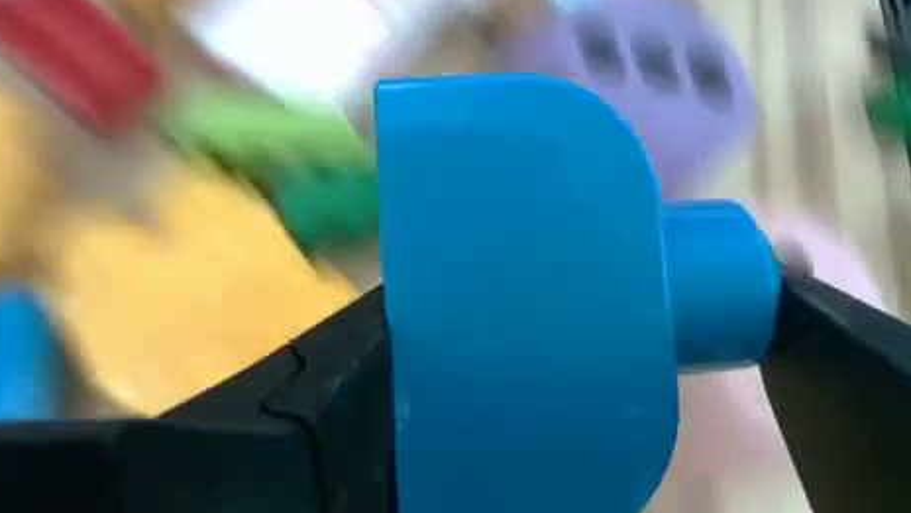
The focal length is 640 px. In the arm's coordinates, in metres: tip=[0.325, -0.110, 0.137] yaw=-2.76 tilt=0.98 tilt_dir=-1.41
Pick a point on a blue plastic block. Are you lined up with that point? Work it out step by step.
Blue plastic block: at (527, 303)
Spot straight below the gripper: (598, 291)
Error right in the picture ≈ -0.020 m
Error up in the picture ≈ -0.014 m
Picture right, in the arm's axes = (cos(yaw), sin(yaw)) = (cos(-2.76), sin(-2.76)) = (-0.928, -0.372)
Picture up, in the arm's axes = (-sin(yaw), cos(yaw)) = (0.372, -0.928)
Move = error right · picture right + error up · picture up = -0.020 · (-0.928, -0.372) + (-0.014) · (0.372, -0.928) = (0.013, 0.020) m
Goal = tip + move = (0.325, -0.110) + (0.013, 0.020) = (0.338, -0.090) m
Distance to move = √(0.013² + 0.020²) = 0.024 m
Lined up (within 0.02 m)? 0.024 ≥ 0.02, so no
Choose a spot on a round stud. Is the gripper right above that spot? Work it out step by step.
Round stud: at (723, 284)
Spot straight below the gripper: (598, 291)
Error right in the picture ≈ 0.008 m
Error up in the picture ≈ -0.009 m
Picture right, in the arm's axes = (cos(yaw), sin(yaw)) = (cos(-2.76), sin(-2.76)) = (-0.928, -0.372)
Picture up, in the arm's axes = (-sin(yaw), cos(yaw)) = (0.372, -0.928)
Move = error right · picture right + error up · picture up = 0.008 · (-0.928, -0.372) + (-0.009) · (0.372, -0.928) = (-0.011, 0.005) m
Goal = tip + move = (0.325, -0.110) + (-0.011, 0.005) = (0.314, -0.105) m
Distance to move = √((-0.011)² + 0.005²) = 0.012 m
Lined up (within 0.02 m)? 0.012 < 0.02, so yes
